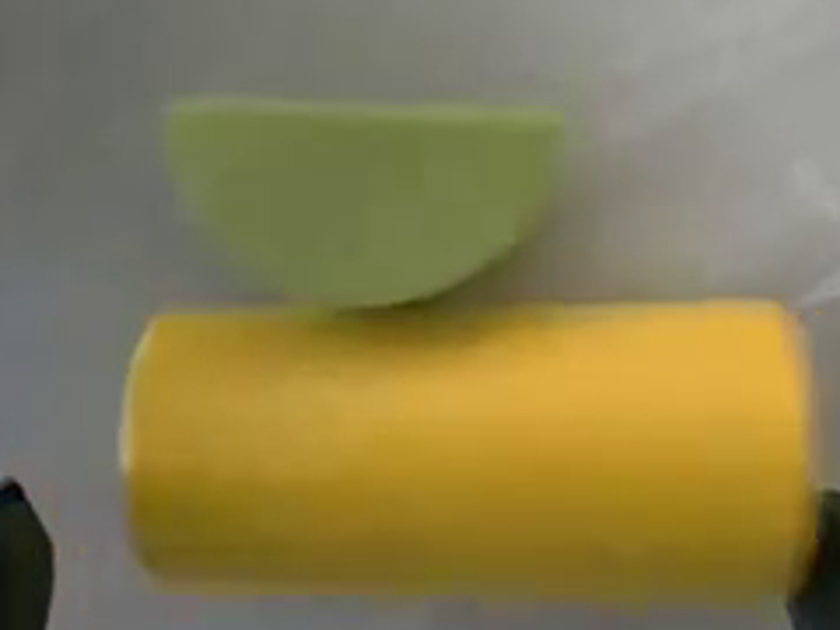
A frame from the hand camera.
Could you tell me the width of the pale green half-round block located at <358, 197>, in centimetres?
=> roughly 1.9 centimetres
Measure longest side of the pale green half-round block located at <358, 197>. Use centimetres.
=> roughly 3.5 centimetres
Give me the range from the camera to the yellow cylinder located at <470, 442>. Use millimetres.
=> roughly 106 millimetres
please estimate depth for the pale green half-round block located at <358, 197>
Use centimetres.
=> roughly 10.9 centimetres
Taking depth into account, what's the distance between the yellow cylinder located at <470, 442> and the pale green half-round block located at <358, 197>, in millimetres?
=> roughly 26 millimetres
